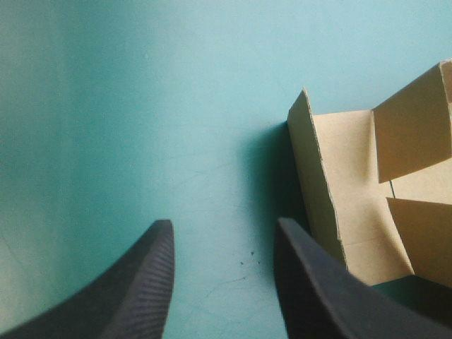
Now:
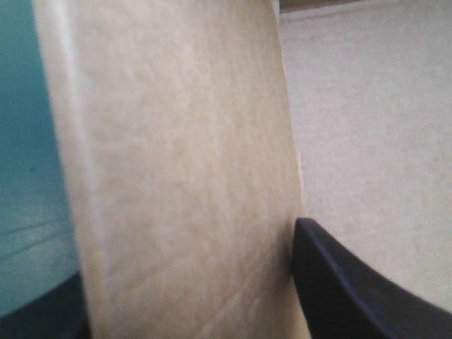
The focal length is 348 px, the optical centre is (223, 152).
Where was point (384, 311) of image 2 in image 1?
on the gripper
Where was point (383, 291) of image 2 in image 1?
on the gripper
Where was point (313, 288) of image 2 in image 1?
on the gripper
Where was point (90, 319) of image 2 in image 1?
on the gripper
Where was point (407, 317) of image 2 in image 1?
on the gripper
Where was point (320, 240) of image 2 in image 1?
on the gripper
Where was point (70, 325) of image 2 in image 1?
on the gripper
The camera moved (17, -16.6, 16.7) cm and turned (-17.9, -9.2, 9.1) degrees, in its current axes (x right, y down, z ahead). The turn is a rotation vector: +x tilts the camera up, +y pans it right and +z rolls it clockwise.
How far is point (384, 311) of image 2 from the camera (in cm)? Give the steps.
Same point in image 1: it moves with the camera, so can't triangulate
Depth ~ 6.7 cm
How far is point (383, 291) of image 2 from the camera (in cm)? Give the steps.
Same point in image 1: it moves with the camera, so can't triangulate
Depth ~ 7.5 cm
